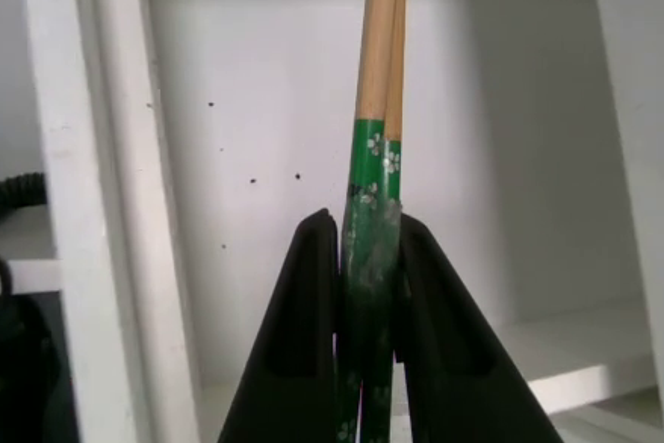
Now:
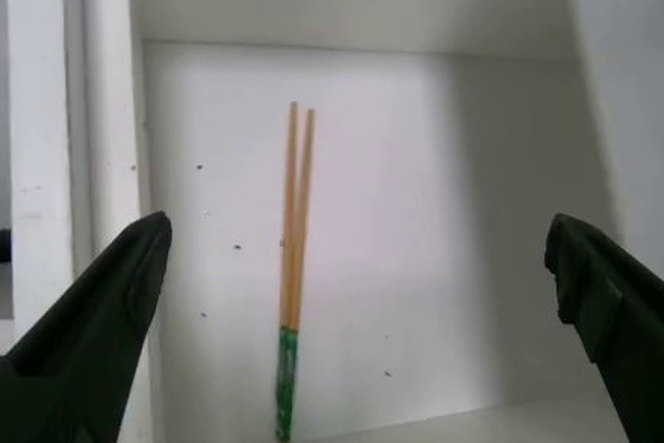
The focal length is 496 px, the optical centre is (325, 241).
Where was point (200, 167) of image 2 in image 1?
[212, 104]
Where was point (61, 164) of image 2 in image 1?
[83, 103]
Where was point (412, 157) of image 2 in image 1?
[421, 85]
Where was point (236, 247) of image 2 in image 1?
[252, 181]
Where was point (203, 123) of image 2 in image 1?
[212, 58]
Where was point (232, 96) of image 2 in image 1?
[238, 28]
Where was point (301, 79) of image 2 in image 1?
[308, 7]
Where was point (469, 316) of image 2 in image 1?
[479, 241]
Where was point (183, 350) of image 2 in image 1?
[207, 279]
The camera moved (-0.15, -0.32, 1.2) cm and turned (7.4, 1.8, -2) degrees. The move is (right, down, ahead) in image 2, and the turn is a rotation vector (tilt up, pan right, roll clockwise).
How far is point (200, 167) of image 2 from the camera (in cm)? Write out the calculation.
Same point in image 1: (212, 104)
Lens distortion: small
With the camera's turn undone = (212, 104) rotated by (-7.4, -1.8, 2) degrees = (202, 166)
Disparity in x = 202 − 200 = 2 px, too small to triangulate
Depth by eye ≈ 34.2 cm
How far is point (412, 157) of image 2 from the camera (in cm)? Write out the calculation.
Same point in image 1: (421, 85)
Lens distortion: small
With the camera's turn undone = (421, 85) rotated by (-7.4, -1.8, 2) degrees = (406, 157)
Disparity in x = 406 − 412 = -6 px, too small to triangulate
Depth by eye ≈ 38.0 cm
